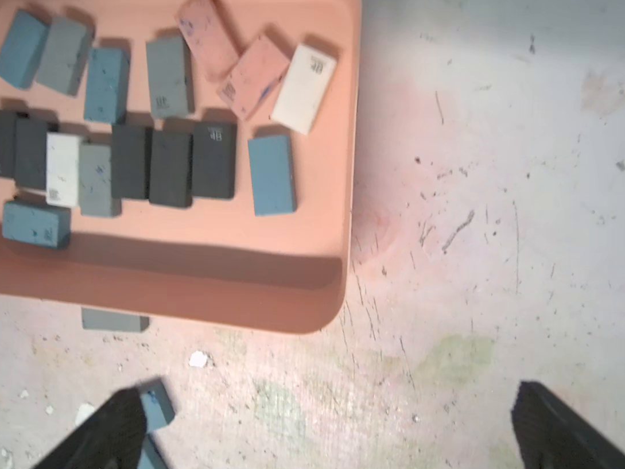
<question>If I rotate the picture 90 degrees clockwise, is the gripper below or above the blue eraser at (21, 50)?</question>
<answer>below</answer>
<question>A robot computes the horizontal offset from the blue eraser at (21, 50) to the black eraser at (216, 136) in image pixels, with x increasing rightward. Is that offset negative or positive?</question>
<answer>positive</answer>
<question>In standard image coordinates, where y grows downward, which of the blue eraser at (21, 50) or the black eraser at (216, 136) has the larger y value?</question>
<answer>the black eraser</answer>
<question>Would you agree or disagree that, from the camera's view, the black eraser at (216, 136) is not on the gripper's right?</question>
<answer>agree</answer>
